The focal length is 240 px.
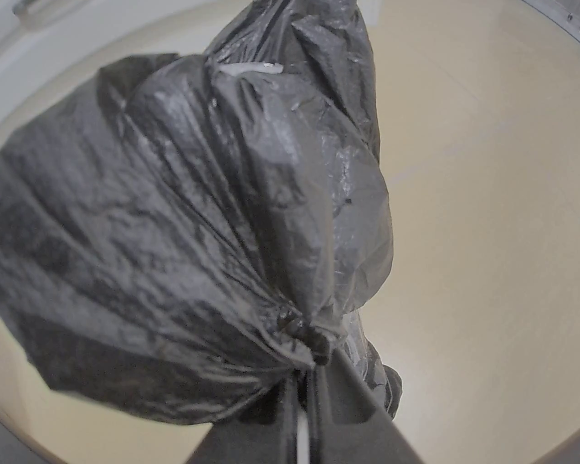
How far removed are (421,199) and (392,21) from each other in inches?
14.71

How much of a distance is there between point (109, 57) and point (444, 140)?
0.372 m

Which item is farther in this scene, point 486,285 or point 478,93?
point 478,93

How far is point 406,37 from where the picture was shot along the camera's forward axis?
0.276 metres

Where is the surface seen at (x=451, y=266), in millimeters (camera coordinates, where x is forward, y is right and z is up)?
(152, 119, -27)

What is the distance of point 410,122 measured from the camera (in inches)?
7.99

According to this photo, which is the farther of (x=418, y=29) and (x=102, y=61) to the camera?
(x=418, y=29)

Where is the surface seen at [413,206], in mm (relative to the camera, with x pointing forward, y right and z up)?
(170, 97, 19)

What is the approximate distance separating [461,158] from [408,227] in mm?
102

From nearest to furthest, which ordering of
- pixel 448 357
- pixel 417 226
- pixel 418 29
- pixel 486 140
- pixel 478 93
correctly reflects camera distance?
pixel 448 357 < pixel 417 226 < pixel 486 140 < pixel 478 93 < pixel 418 29

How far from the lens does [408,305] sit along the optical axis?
0.145 metres

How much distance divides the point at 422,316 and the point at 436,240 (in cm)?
5.7

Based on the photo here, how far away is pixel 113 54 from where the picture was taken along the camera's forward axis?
18.0 cm

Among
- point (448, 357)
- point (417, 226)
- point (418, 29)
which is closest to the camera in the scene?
point (448, 357)

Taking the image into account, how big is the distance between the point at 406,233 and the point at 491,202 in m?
0.098

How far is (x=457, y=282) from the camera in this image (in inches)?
5.81

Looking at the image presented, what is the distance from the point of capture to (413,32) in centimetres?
28.5

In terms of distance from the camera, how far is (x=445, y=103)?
21.6 cm

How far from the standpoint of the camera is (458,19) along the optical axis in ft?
1.086

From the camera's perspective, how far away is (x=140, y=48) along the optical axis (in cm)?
19.0

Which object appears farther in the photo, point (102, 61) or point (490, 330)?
point (102, 61)

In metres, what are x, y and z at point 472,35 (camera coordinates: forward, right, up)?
(0.301, 0.377, 0.394)

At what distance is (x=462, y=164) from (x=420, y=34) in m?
0.293
